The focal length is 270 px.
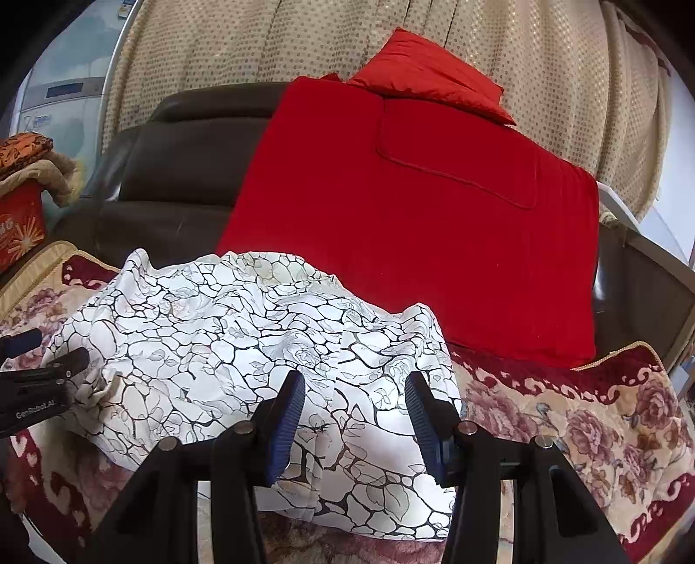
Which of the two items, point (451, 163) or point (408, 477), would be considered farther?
point (451, 163)

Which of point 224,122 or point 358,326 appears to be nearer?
point 358,326

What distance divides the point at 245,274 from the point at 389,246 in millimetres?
229

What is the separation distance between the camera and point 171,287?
12.40 inches

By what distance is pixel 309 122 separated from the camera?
411mm

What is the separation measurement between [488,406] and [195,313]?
37.1 cm

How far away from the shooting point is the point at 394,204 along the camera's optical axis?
0.425 meters

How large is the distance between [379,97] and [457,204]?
284 millimetres

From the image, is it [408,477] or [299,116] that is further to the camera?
[299,116]

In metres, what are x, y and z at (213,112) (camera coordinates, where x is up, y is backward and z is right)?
(0.428, -0.413, -0.305)

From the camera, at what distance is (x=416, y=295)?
0.419 meters

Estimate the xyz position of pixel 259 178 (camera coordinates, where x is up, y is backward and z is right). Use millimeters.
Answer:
(219, -400, -157)

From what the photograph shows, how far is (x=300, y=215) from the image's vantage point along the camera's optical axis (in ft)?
1.350

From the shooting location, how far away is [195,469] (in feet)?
0.200

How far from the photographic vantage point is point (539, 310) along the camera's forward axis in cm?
42.4

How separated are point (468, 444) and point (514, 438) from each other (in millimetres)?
264

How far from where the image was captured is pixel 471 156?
423 millimetres

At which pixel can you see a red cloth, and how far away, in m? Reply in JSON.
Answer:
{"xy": [413, 216], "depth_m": 0.425}
